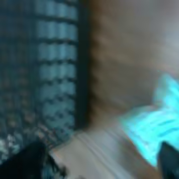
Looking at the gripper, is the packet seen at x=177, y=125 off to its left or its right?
right
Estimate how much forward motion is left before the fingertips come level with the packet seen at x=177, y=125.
about 86 millimeters
